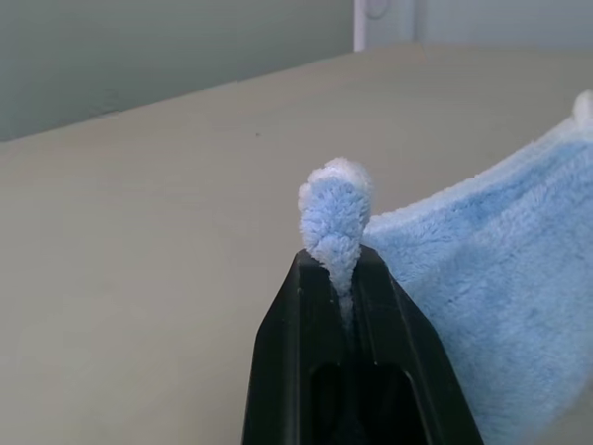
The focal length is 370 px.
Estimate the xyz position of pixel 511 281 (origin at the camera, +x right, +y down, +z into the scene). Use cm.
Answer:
(5.5, 1.5, 9.4)

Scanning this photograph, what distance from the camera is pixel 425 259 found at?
3.82 inches

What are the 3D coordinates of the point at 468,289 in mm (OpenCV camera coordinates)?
(44, 17, 94)

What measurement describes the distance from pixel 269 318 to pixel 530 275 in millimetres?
71

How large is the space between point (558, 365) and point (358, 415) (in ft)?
0.17

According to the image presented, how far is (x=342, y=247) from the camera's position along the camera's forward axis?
0.245 feet

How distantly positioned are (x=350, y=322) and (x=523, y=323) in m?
0.05

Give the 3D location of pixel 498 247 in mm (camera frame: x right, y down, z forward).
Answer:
(54, 6, 98)

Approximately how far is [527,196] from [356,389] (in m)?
0.08

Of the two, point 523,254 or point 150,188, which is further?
point 150,188

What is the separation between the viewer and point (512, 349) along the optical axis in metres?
0.09

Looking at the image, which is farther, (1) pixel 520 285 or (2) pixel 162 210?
(2) pixel 162 210

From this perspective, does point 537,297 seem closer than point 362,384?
No

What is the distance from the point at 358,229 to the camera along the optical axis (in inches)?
3.00

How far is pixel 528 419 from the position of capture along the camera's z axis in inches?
3.13

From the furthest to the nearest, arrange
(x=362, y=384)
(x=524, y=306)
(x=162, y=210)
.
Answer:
(x=162, y=210) → (x=524, y=306) → (x=362, y=384)

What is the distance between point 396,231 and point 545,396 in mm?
50

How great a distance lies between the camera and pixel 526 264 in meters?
0.10

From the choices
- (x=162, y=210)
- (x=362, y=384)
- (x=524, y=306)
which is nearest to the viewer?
(x=362, y=384)

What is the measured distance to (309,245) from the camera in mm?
77

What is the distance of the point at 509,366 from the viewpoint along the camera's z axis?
0.08m

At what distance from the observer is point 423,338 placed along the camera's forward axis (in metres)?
0.07
